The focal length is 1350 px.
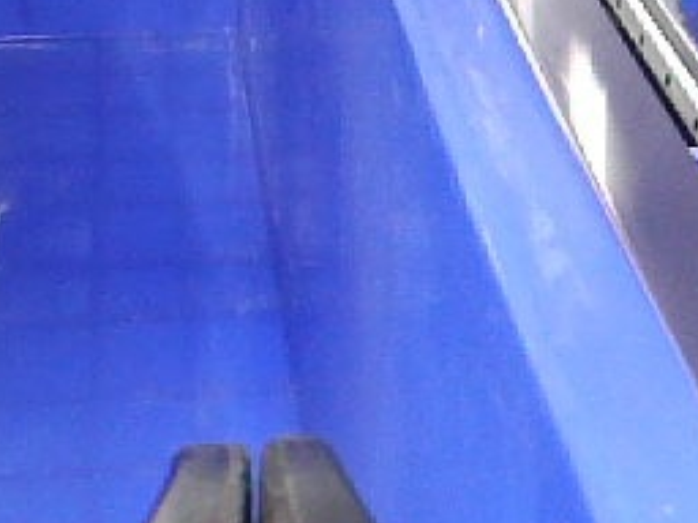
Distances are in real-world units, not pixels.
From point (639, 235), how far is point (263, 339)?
0.123 m

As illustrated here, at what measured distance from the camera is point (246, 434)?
1.238 feet

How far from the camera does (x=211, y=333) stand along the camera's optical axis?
41.0 centimetres

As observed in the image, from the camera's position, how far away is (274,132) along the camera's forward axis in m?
0.418

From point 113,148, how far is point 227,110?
0.161 feet

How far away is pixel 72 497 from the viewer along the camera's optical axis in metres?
0.356

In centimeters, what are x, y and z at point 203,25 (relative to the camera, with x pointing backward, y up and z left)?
(-55.3, 9.8, 6.0)

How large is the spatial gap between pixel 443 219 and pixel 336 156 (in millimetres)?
105

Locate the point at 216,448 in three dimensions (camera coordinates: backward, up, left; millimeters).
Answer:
(-116, -16, 11)

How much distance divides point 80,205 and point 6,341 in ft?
0.242

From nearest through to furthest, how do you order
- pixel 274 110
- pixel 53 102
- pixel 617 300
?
pixel 617 300, pixel 274 110, pixel 53 102

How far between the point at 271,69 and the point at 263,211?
5.8 centimetres

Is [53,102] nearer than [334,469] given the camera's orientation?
No

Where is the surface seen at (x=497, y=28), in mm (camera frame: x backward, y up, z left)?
(-219, 38, -24)

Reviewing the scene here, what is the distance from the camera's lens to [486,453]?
0.176m

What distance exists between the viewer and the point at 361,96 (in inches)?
10.36

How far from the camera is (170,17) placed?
548 millimetres

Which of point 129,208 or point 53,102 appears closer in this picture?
point 129,208

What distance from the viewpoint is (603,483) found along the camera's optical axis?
137 millimetres

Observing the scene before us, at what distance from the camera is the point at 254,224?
0.453m

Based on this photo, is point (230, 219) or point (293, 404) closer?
point (293, 404)

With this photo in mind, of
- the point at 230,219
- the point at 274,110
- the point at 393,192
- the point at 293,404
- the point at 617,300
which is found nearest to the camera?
the point at 617,300
